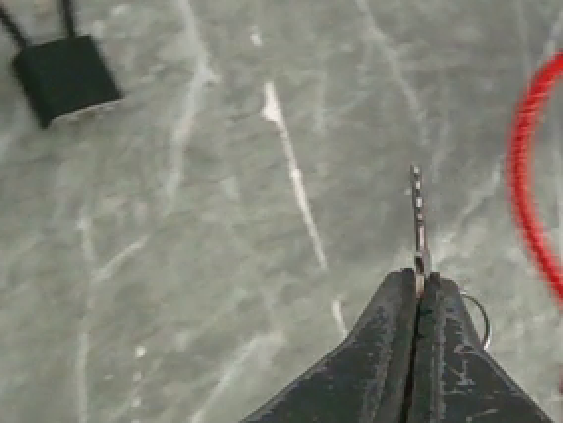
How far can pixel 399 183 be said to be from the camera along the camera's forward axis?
1.548 feet

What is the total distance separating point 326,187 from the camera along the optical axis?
446 mm

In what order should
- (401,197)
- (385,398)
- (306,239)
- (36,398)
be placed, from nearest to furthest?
(385,398), (36,398), (306,239), (401,197)

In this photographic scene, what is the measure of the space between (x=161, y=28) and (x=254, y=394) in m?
0.17

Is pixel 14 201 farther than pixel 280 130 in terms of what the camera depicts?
No

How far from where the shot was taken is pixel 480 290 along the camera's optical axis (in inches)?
19.11

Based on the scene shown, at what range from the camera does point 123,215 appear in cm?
39.0

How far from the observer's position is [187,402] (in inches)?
15.17

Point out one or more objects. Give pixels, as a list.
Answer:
- thin metal key (417, 219)
- black cable lock (66, 80)

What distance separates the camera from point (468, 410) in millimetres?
86

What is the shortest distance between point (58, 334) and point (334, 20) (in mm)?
221

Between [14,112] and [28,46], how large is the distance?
0.093 feet

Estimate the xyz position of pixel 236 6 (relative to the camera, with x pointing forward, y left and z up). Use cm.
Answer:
(44.4, 2.1, 10.3)

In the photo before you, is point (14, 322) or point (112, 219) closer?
point (14, 322)

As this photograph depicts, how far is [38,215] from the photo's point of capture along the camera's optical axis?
0.37 metres

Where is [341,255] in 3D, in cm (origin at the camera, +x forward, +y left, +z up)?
(44.2, -3.2, -2.2)

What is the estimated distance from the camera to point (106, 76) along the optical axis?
0.38 m

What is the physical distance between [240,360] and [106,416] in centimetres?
6.4
